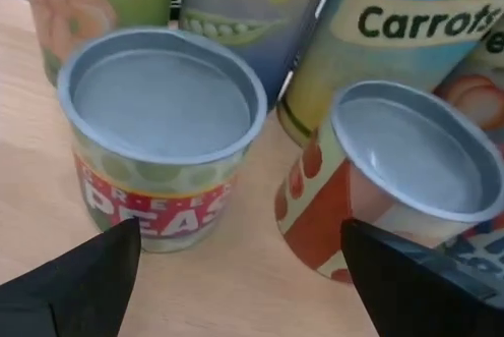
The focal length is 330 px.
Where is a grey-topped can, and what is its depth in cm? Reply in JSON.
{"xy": [162, 95], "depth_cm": 10.6}
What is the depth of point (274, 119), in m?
0.190
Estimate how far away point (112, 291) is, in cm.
8.3
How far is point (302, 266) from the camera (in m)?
0.138
